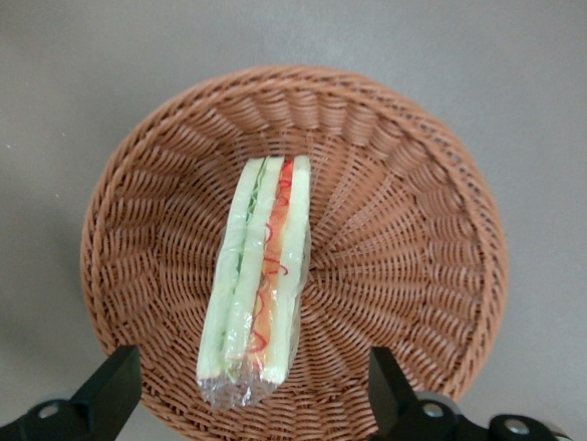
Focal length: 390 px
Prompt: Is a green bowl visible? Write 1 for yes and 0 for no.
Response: 0

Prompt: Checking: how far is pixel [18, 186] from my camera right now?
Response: Roughly 12.4 inches.

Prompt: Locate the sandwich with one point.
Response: [261, 270]

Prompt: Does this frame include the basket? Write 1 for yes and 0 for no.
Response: 1

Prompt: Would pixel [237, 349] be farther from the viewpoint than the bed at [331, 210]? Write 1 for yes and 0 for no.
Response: Not in this picture.

